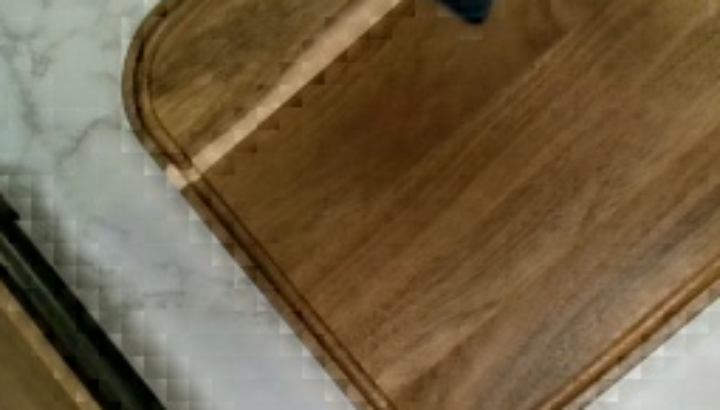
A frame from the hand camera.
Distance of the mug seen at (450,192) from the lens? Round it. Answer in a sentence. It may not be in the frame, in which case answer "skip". skip
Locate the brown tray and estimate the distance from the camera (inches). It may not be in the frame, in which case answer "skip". (535,188), 17 inches
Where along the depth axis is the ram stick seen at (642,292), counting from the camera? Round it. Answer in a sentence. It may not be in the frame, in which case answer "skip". skip
